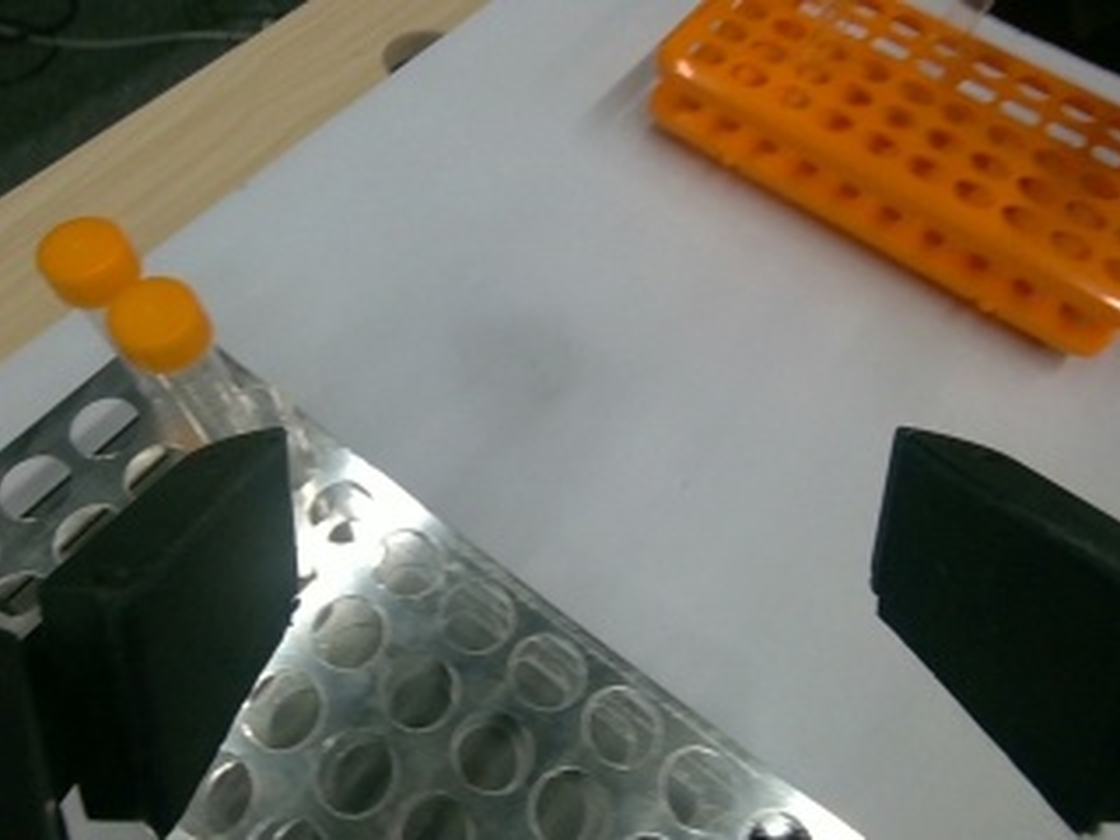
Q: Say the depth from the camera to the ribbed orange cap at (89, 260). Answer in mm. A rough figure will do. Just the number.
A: 177
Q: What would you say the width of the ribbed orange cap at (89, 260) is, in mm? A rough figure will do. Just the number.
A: 20
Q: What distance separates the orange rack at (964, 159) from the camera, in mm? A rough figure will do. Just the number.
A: 335
